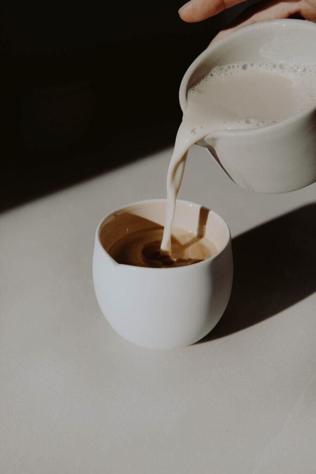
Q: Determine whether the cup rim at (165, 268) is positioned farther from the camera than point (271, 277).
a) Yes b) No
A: b
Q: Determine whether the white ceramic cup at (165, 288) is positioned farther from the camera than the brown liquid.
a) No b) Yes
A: a
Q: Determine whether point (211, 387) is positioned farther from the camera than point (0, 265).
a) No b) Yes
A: a
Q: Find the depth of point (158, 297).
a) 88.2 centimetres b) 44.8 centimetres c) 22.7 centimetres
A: b
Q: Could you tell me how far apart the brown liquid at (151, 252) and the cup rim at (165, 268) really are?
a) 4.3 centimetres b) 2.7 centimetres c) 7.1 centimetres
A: c
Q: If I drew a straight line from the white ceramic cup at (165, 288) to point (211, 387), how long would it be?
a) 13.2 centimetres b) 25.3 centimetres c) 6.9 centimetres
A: c
